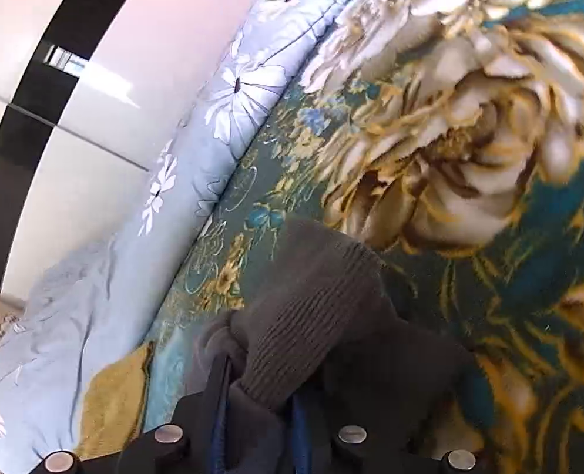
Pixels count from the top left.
Q: Give the 3D distance separating the point at 69,148 and the point at 296,157.
A: 144.1 cm
Q: Tell me the distance between the point at 450,95 and the point at 132,144.
A: 151.5 cm
Q: Looking at this photo, what's the depth of the point at 432,220?
A: 17.0 cm
Q: What's the distance from my viewpoint to the point at 69,148?
A: 134.9 cm
Q: Do you think the point at 296,157 or the point at 132,144 is closer to the camera?
A: The point at 296,157
Q: Report the depth value at the point at 450,95.
A: 19.5 cm
Q: Is the camera closer to the point at 364,217 than to the point at 531,385?
A: No
